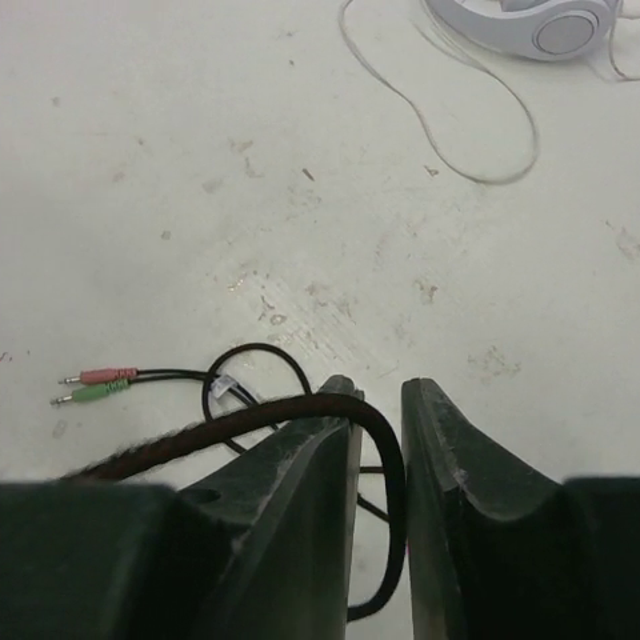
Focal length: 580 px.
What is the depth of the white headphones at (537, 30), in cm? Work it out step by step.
Real span: about 11.9 cm
Endpoints: (455, 30), (611, 30)
Span in pixels = 611 - 455 = 156 px
Depth = focal length * real span / span in pixels = 580 * 11.9 / 156 = 44.2 cm
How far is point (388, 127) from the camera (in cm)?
44.5
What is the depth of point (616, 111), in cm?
46.8
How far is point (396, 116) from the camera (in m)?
0.45
